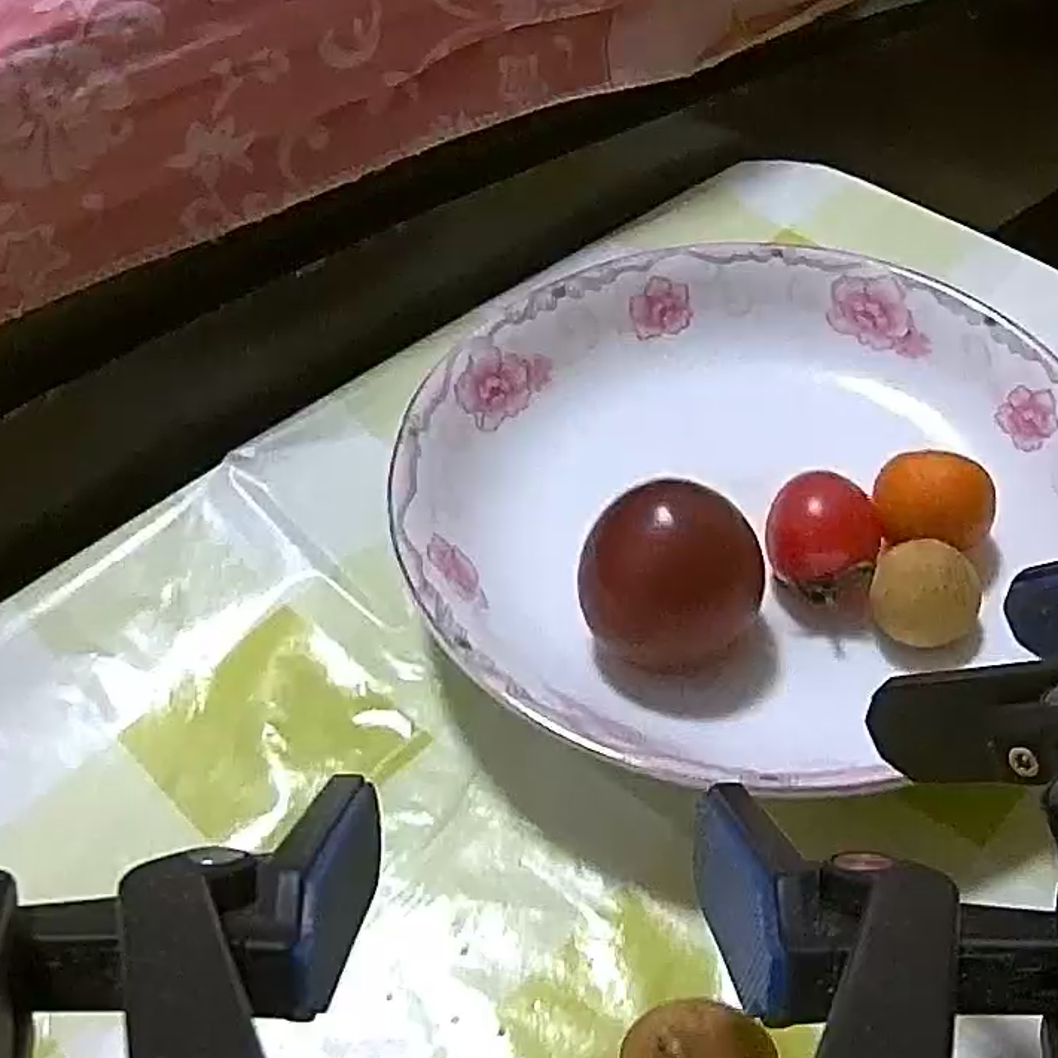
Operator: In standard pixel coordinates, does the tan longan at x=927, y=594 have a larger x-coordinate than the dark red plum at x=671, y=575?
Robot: yes
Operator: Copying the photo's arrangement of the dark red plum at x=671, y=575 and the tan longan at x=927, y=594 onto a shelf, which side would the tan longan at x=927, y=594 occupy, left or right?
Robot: right
